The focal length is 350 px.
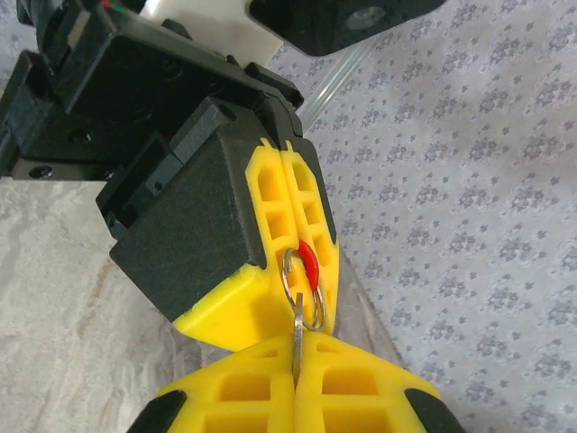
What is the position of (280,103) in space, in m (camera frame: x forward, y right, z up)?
(0.125, -0.003, 0.040)

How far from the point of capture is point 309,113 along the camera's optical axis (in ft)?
3.054

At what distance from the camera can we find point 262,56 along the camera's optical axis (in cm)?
13.2

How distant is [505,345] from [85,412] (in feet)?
2.053

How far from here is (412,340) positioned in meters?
0.713

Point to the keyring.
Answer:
(309, 261)

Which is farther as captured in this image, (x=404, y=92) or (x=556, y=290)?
(x=404, y=92)

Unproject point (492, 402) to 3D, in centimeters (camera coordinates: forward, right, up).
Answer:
(60.4, 35.2, -32.2)

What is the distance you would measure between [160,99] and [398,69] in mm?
785

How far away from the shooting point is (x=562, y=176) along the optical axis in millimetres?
552

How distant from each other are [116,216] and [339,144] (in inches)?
31.56

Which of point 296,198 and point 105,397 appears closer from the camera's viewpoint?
point 296,198

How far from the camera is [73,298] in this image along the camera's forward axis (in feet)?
1.378

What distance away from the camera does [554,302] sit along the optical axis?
55.1 centimetres

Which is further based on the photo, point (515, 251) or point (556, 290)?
point (515, 251)

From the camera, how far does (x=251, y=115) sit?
111 millimetres

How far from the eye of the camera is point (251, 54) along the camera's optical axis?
0.128 meters

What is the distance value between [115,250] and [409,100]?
0.753 metres
